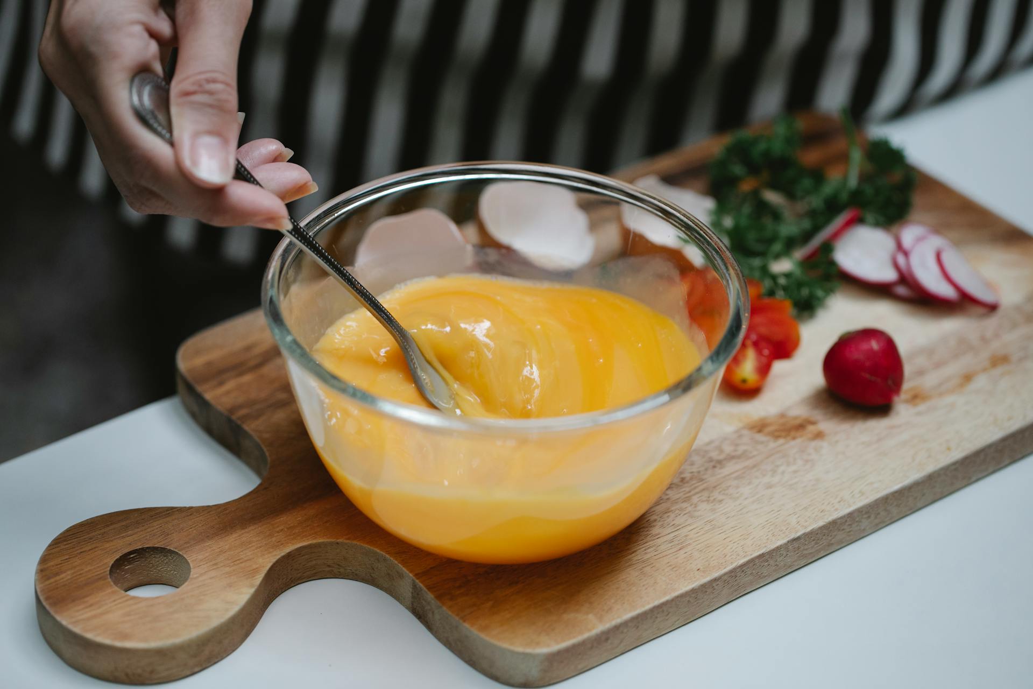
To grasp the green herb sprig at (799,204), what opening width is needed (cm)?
8.1 centimeters
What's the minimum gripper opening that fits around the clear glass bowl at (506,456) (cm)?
13.8 centimeters
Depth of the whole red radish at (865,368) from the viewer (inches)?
20.8 inches
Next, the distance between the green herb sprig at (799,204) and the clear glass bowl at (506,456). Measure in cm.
28.4 centimeters
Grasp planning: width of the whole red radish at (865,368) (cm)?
2.8 centimeters
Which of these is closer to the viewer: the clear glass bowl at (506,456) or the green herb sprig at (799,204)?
the clear glass bowl
